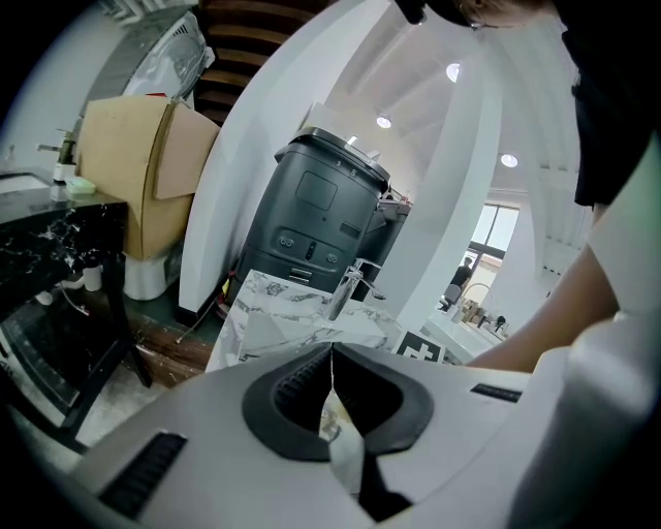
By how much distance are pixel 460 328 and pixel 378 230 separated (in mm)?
900

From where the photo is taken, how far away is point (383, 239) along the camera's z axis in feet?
3.365

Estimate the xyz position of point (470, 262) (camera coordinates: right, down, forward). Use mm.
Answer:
(4155, -96, 3725)

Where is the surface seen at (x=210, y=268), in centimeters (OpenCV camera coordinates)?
(-55.9, 0.9, 62.3)

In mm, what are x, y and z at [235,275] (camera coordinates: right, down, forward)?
(-456, 44, 689)

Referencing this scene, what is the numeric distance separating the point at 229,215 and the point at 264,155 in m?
0.426

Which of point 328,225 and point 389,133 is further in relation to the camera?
point 389,133

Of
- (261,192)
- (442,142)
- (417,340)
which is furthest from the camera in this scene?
(261,192)

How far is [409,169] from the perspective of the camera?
13.790 feet

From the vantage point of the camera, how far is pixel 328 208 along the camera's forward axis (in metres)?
0.656

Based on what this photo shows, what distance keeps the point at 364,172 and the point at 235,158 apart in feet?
1.753

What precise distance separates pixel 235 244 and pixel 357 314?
35.98 inches

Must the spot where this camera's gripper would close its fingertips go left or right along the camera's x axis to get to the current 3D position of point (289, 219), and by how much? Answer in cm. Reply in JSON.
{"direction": "left", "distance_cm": 17.8}

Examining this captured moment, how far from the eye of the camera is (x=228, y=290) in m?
0.704

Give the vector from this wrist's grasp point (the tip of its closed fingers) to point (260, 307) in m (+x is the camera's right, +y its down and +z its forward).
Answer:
(-0.156, 0.034, 0.201)

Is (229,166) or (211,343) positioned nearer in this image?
(229,166)

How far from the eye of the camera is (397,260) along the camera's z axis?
26.48 inches

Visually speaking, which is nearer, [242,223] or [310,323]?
[310,323]

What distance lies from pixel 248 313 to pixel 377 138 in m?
5.406

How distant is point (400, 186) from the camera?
4378 millimetres

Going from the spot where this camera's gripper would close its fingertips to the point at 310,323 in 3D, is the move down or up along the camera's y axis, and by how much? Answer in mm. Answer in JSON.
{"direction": "down", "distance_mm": 76}

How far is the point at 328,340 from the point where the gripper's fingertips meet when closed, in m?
0.287

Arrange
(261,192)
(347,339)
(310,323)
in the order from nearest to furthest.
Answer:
(310,323)
(347,339)
(261,192)

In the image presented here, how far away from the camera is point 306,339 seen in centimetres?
34.6

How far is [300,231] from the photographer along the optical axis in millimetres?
656

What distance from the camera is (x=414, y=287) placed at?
0.540 metres

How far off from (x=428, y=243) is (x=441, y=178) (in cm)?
31.3
